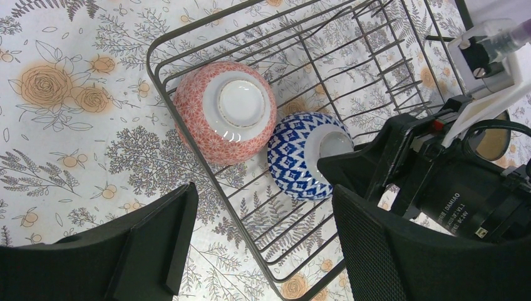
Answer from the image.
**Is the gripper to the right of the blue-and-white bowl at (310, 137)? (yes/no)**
No.

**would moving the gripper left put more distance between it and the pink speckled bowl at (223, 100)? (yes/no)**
No.

